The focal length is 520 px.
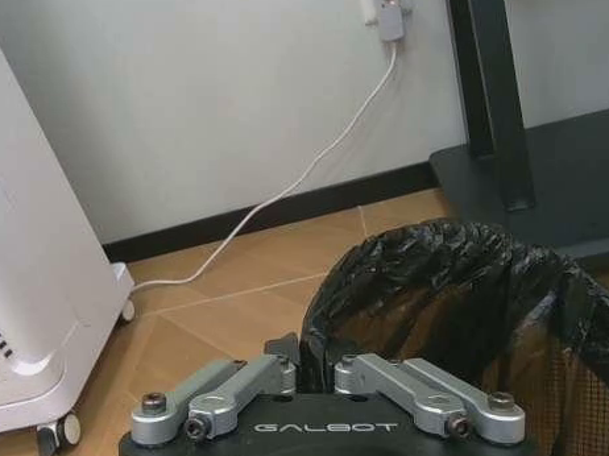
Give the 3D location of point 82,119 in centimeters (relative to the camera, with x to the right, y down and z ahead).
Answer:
(-44.3, -21.6, 101.5)

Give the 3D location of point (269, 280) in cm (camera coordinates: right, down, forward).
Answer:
(-6.3, 9.4, 93.3)

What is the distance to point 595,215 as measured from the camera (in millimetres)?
689

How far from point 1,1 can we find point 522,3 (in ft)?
3.05

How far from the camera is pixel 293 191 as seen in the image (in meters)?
1.08

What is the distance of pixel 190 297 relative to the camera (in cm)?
95.6

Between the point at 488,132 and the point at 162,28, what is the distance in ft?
2.00

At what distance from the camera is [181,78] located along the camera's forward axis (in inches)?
38.49

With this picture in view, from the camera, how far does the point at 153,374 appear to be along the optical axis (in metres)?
0.78

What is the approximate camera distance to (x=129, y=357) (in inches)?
33.00

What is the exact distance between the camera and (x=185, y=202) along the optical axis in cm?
109.8

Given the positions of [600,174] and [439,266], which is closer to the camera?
[439,266]

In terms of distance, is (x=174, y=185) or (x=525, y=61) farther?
(x=174, y=185)

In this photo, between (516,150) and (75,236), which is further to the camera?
(75,236)

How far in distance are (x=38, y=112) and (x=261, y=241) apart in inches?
20.26

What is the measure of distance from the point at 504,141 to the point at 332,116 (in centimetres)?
37.9

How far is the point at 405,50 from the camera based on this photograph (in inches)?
37.56

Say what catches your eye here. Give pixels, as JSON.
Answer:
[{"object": "white cable", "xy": [247, 219]}]
